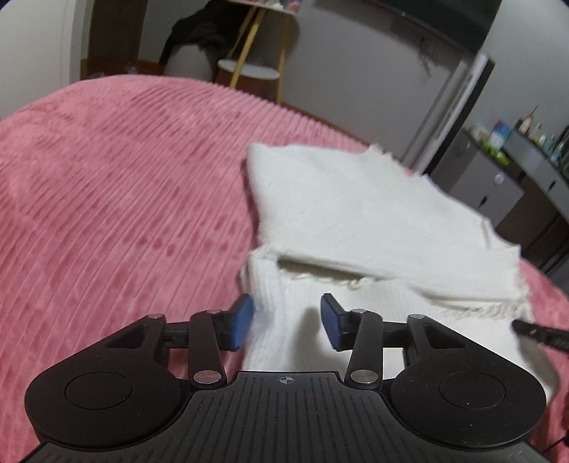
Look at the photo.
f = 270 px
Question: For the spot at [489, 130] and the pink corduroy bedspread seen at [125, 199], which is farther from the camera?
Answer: I'd go with the spot at [489, 130].

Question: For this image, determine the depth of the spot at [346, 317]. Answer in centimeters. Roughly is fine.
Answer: That's 11 cm.

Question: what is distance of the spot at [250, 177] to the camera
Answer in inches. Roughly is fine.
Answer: Around 10 in.

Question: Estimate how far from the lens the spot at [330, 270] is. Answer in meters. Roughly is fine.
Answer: It's about 0.21 m away.

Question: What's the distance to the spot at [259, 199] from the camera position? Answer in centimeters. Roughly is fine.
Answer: I'd estimate 23 cm.

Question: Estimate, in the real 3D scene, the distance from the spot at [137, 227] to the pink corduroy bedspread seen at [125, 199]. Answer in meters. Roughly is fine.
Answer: I get 0.04 m.

